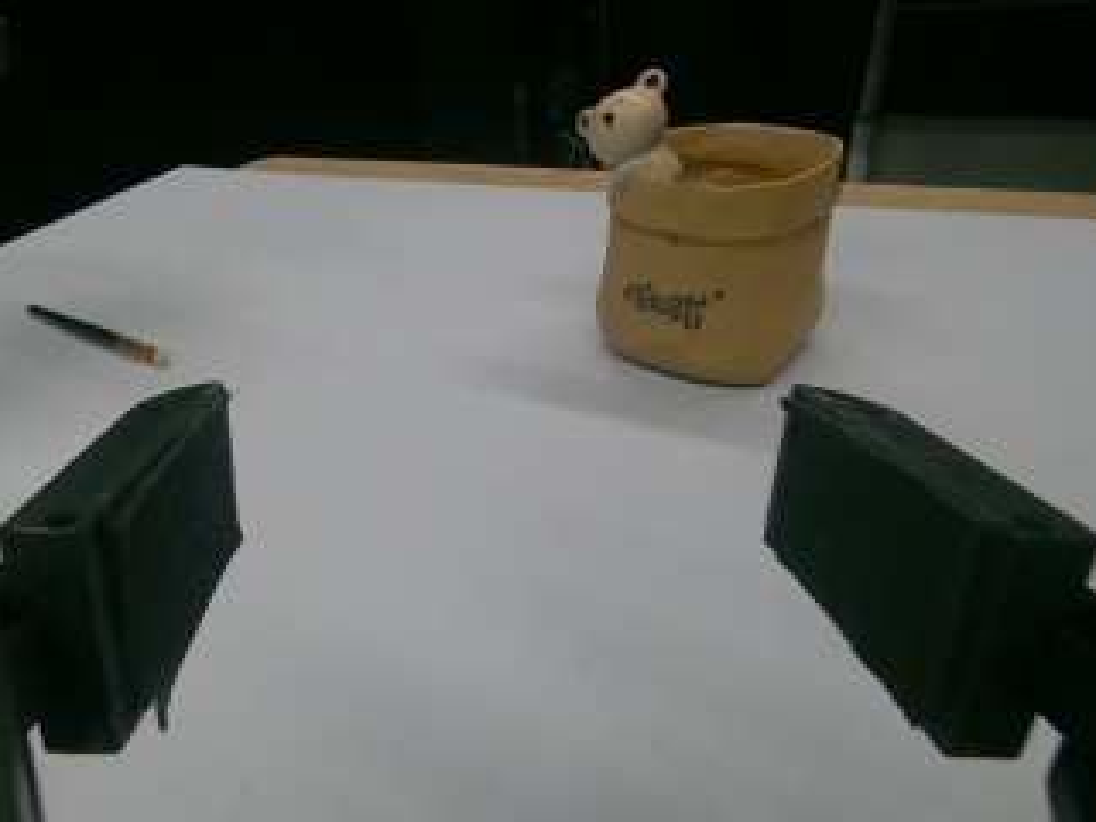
Viewed in portrait after an anticlockwise quarter-turn, does the pot located at <714, 258> lie toward the top or bottom? Answer in JSON.

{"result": "top"}

Sweeping your eyes across from the left edge, would the pencil located at <97, 333> be seen after or before the midpoint? Answer in JSON.

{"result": "before"}

